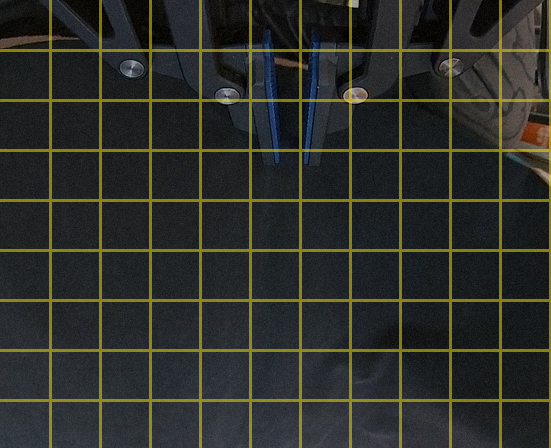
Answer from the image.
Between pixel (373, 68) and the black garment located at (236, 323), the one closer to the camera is pixel (373, 68).
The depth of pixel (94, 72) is 0.093 metres.
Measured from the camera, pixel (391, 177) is 0.134 metres away.
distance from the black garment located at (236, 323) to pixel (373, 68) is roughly 0.109 metres
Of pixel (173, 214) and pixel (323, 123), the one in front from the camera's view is pixel (323, 123).
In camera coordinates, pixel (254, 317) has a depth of 0.137 metres.
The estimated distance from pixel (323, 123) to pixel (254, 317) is 0.086 metres.
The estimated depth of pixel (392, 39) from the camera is 0.058 metres.
